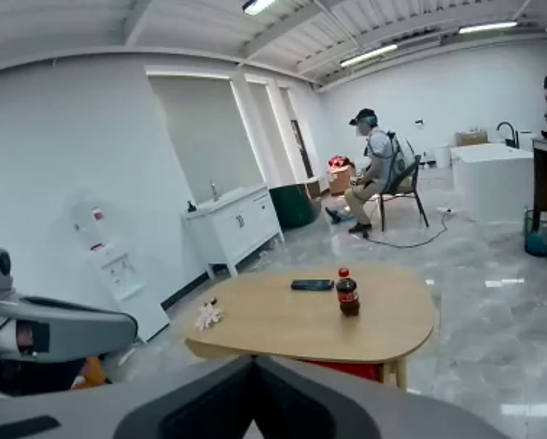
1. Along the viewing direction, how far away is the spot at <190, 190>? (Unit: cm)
Looks like 241.1 centimetres.
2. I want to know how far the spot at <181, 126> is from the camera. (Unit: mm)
The depth is 2531 millimetres.
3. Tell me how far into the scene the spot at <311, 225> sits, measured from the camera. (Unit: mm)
The spot at <311, 225> sits about 3169 millimetres away.
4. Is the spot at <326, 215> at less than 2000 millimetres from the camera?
no
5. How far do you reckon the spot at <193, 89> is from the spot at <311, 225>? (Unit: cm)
Around 255.2 centimetres.
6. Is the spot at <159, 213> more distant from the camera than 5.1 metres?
no
